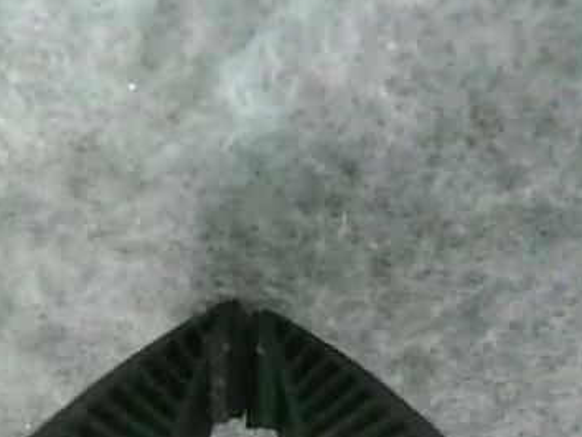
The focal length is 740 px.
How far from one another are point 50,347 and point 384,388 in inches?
2.12

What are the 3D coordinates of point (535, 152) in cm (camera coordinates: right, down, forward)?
(3.8, -1.0, 11.5)

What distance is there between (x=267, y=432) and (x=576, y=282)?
0.185ft

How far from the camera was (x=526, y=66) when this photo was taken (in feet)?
0.365

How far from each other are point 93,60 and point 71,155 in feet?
0.048

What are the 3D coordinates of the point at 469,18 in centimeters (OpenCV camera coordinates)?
(2.6, -2.9, 10.9)

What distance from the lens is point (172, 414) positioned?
100 millimetres

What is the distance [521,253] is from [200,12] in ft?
0.205

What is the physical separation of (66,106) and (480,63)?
0.203ft

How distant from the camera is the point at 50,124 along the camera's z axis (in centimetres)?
11.1

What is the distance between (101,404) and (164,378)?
11 mm

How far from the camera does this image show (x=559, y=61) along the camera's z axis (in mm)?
111

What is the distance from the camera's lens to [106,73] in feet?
0.357

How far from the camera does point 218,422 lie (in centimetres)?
11.3

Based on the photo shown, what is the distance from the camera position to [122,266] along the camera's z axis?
11.6 cm

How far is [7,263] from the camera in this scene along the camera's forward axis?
11.5 cm

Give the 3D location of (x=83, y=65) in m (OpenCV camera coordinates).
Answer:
(-0.030, -0.022, 0.109)

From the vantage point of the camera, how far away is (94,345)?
11.9 centimetres
